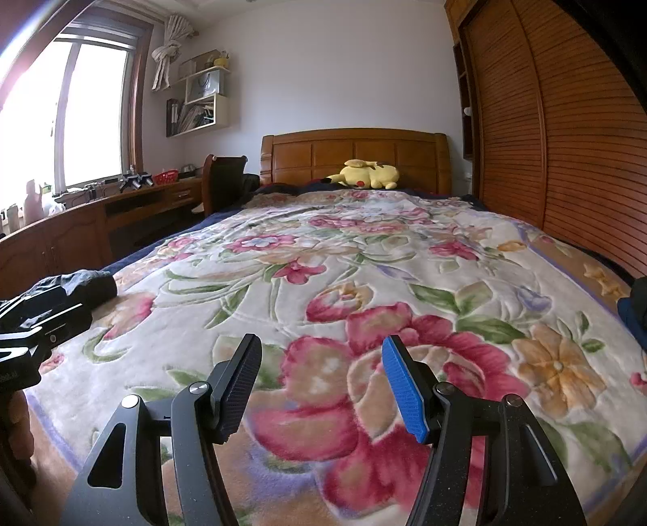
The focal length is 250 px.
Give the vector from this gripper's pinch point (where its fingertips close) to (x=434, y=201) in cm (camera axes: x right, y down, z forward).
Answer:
(67.3, -48.7, 121.8)

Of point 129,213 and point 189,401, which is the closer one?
point 189,401

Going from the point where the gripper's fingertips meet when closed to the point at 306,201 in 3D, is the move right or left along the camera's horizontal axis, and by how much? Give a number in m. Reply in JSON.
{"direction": "left", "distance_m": 0.090}

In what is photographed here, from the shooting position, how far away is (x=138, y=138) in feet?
4.459

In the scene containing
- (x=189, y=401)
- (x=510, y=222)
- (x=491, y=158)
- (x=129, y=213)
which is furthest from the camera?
(x=129, y=213)

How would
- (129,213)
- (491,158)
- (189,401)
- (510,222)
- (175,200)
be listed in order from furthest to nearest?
(175,200), (129,213), (491,158), (510,222), (189,401)

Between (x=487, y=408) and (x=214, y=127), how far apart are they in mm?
2393

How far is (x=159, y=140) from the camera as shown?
161.0 centimetres

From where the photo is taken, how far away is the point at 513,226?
0.544m

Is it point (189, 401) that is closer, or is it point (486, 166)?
point (189, 401)

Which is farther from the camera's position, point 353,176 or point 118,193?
point 353,176

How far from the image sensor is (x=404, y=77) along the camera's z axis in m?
1.443

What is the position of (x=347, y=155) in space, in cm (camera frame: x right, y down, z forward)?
(18.6, -89.9, 171.0)

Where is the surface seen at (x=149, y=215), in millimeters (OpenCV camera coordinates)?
(-1129, -394, 1308)

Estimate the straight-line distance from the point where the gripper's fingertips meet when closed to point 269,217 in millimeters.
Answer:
891

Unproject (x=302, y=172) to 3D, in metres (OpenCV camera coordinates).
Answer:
(-0.149, -0.789, 1.784)

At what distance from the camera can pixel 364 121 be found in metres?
1.657

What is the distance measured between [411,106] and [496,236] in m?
1.603

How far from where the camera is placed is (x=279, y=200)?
143.1 cm

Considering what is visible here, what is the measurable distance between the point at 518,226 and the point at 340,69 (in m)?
1.843

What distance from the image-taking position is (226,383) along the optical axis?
0.250 ft

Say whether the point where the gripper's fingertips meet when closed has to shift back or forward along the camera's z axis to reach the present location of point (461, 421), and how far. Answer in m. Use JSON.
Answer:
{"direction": "back", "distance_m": 0.075}

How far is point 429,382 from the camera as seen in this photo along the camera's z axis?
76mm

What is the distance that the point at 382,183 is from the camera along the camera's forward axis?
1530 mm

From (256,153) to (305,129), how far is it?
465 millimetres

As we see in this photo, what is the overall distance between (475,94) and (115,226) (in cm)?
221.3

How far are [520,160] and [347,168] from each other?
1.116 metres
